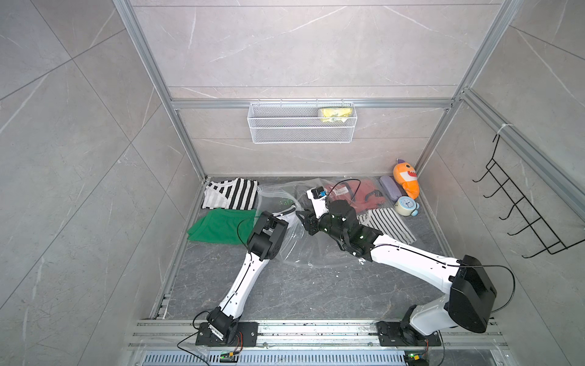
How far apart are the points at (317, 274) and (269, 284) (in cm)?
19.3
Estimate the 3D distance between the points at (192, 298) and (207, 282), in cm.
7.1
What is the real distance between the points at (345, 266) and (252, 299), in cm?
38.2
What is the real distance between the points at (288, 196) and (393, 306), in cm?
55.6
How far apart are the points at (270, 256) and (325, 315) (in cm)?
32.9
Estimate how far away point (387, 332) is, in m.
0.746
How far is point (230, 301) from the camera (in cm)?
66.0
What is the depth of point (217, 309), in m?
0.662
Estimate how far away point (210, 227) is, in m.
0.999
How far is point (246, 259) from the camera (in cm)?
67.9
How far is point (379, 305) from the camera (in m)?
0.812
